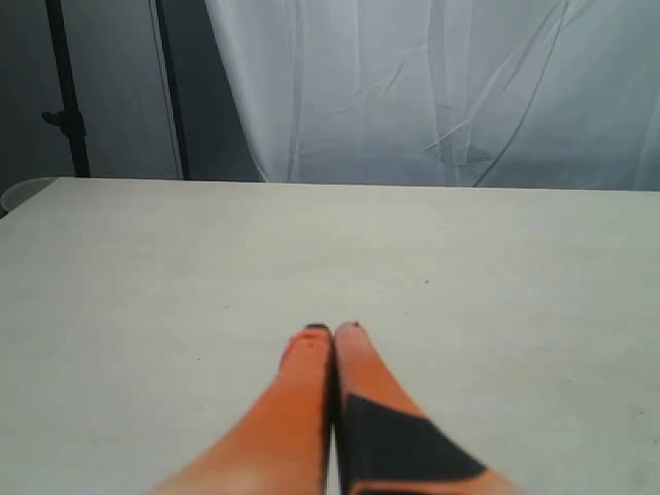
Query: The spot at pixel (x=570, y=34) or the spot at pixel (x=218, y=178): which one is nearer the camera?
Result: the spot at pixel (x=570, y=34)
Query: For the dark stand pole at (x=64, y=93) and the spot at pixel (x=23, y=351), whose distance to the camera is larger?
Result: the dark stand pole at (x=64, y=93)
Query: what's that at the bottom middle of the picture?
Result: it's a pair of orange and black gripper fingers.
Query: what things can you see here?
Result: gripper fingers, a table, a pale wrinkled sheet, a dark pole, a thin cord
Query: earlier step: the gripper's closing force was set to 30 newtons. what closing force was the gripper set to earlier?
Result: it was set to 30 newtons.
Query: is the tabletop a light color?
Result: yes, the tabletop is a pale off-white color.
